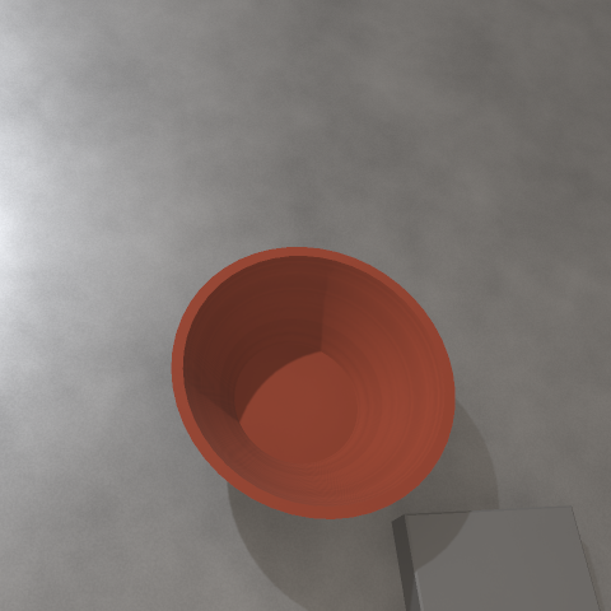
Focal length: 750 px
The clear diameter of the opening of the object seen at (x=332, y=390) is 96 millimetres.
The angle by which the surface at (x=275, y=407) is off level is 0 degrees.
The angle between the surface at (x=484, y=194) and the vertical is 90 degrees.
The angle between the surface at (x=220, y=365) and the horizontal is 53 degrees.
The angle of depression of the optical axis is 59 degrees.
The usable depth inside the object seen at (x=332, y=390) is 32 millimetres.
